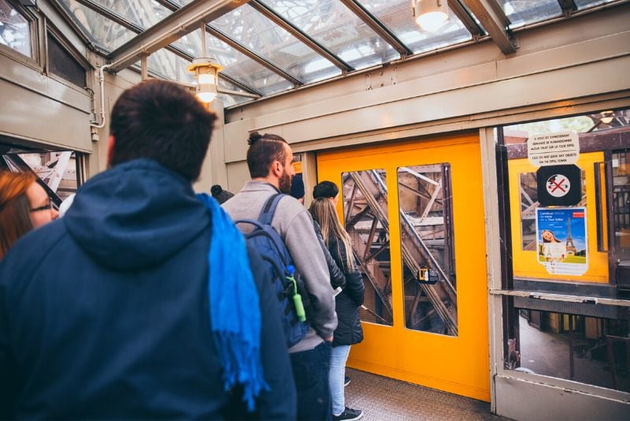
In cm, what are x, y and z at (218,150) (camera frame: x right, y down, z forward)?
(-129, -80, 532)

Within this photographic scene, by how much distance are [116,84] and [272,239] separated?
149 inches

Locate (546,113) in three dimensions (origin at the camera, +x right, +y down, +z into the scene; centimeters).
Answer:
(180, -75, 309)

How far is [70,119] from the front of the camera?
380cm

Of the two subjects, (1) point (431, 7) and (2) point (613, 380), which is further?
(2) point (613, 380)

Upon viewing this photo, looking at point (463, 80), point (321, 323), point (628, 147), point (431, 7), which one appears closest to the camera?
point (321, 323)

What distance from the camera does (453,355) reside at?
3.79 m

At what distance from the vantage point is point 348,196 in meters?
4.50

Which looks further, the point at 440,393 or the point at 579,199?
the point at 440,393

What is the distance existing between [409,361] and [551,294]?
1.54 meters

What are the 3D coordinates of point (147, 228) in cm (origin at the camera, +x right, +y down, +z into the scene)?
(-37, 4, 89)

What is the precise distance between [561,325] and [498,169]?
139cm

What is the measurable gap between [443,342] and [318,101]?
2871mm

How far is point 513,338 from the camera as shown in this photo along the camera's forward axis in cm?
345

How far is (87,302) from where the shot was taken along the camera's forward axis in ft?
2.80

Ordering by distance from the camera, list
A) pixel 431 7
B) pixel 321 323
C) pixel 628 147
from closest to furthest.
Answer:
1. pixel 321 323
2. pixel 431 7
3. pixel 628 147

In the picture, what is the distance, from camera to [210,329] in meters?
0.95

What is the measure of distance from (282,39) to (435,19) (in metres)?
1.92

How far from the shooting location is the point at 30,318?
865 mm

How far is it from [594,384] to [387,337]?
5.89 feet

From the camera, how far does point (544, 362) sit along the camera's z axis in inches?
133

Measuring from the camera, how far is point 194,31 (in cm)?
419

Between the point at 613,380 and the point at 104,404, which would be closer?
the point at 104,404
